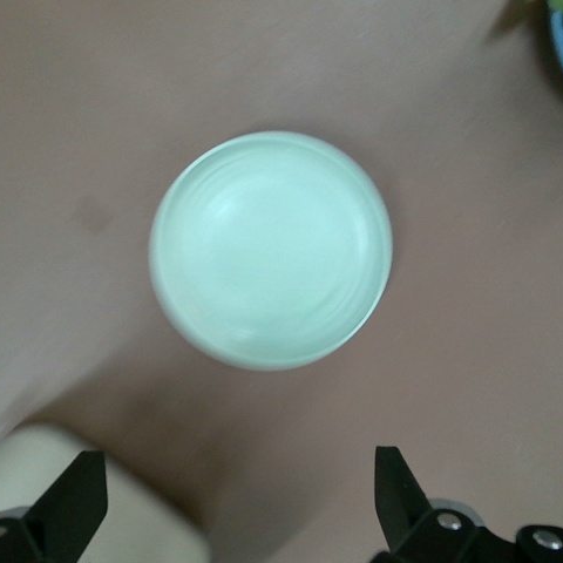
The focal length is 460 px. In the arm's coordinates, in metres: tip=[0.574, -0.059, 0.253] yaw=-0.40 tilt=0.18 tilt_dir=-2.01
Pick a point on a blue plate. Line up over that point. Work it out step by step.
Blue plate: pixel (270, 258)
Spot straight below the gripper: (262, 281)
Gap right in the image ~ 0.007 m
Gap up in the image ~ 0.020 m
Image right, in the arm's axes = (cos(yaw), sin(yaw)) = (cos(-0.40), sin(-0.40)) = (0.921, -0.389)
Image up, in the arm's axes = (-sin(yaw), cos(yaw)) = (0.389, 0.921)
Move = gap right * image right + gap up * image up = 0.007 * (0.921, -0.389) + 0.020 * (0.389, 0.921) = (0.014, 0.016) m
Goal = tip + move = (0.574, -0.059) + (0.014, 0.016) = (0.588, -0.043) m
Distance to move = sqrt(0.014**2 + 0.016**2) = 0.021 m
Already lined up (within 0.02 m)? 0.021 >= 0.02, so no
